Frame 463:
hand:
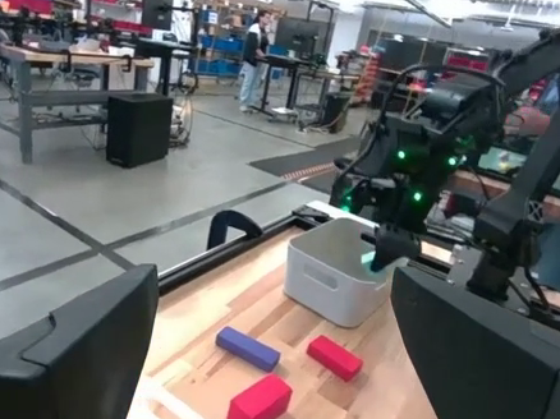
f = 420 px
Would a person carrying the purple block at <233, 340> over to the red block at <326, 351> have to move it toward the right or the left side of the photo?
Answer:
right
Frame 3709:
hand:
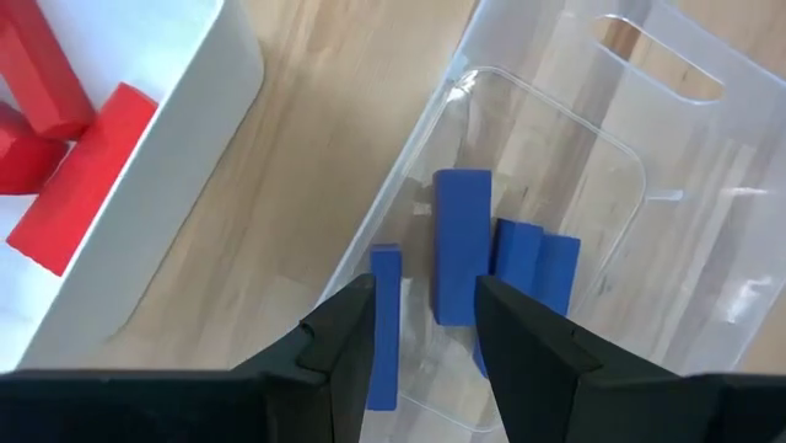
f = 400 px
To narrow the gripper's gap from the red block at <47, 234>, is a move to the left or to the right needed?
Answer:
left
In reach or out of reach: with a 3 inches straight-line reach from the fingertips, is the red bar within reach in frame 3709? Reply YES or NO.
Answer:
NO.
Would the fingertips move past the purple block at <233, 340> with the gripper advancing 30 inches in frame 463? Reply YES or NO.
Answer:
YES.
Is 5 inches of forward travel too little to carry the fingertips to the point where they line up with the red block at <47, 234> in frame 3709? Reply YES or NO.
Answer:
NO.
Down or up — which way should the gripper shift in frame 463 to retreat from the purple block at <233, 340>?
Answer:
up
